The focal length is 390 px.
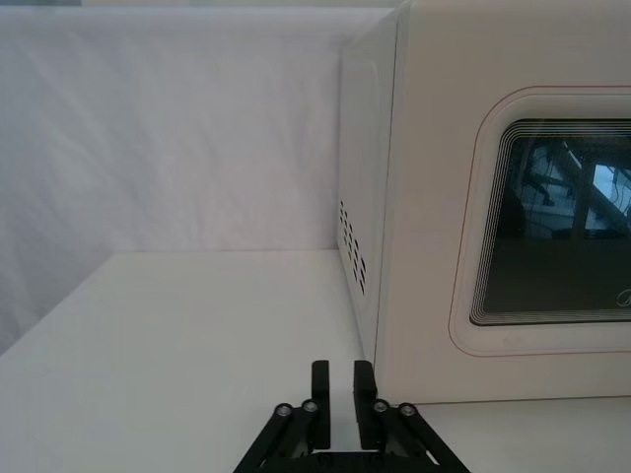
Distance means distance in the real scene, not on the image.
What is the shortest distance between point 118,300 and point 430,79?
367 millimetres

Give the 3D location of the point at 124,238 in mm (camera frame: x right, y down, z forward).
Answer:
(-256, 3, 513)

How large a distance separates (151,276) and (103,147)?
0.167 metres

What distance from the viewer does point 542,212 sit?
0.707 feet

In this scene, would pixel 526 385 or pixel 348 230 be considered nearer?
pixel 526 385

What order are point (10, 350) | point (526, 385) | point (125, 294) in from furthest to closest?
point (125, 294)
point (10, 350)
point (526, 385)

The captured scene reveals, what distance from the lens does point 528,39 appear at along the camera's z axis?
0.569 feet

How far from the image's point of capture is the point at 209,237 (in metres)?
0.520

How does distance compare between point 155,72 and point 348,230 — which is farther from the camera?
point 155,72

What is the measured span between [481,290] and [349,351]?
0.435 feet

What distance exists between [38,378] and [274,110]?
1.134 ft

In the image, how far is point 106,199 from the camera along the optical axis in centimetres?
49.1

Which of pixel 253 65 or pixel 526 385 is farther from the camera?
pixel 253 65

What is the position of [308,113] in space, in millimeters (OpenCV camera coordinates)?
(-13, -146, 464)

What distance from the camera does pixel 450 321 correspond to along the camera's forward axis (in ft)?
0.766

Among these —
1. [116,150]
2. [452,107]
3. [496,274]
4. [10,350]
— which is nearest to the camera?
[452,107]

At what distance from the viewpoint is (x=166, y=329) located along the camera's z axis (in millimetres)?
353

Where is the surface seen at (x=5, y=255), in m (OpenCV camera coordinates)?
(-0.414, 0.025, 0.511)

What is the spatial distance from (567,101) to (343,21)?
313 mm

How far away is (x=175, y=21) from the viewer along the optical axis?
42.0 centimetres

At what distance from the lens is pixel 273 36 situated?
0.429 m

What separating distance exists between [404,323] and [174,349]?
0.659 feet

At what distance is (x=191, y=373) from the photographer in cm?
29.7
